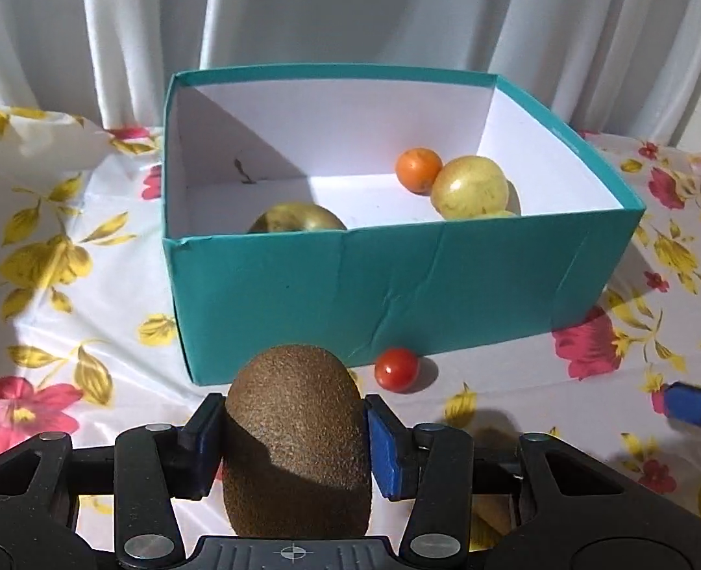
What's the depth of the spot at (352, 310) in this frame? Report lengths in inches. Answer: 9.8
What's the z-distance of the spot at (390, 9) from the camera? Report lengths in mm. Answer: 458
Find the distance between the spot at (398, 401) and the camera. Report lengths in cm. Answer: 27.6
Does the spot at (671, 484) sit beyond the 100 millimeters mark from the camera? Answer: Yes.
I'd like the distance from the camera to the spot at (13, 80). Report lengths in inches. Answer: 14.2
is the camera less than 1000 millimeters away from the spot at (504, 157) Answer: Yes.
